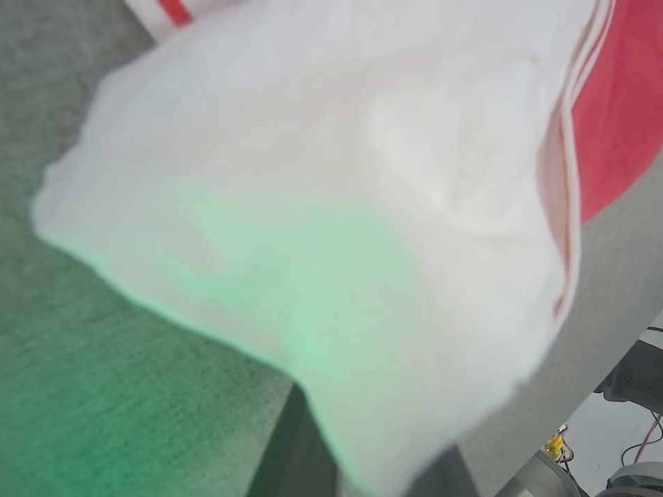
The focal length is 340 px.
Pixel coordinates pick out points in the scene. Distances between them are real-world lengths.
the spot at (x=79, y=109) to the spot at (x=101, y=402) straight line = 63 mm
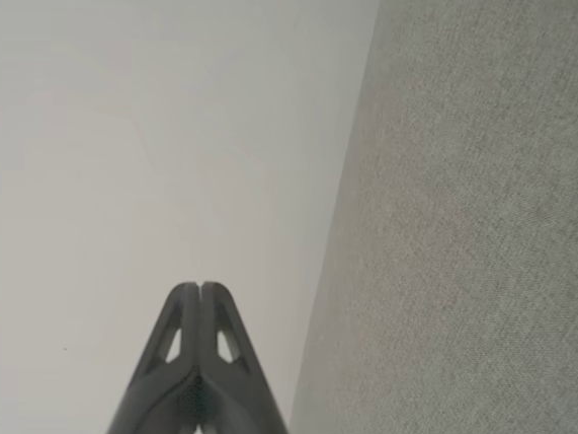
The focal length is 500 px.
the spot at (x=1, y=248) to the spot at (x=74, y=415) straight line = 326 mm
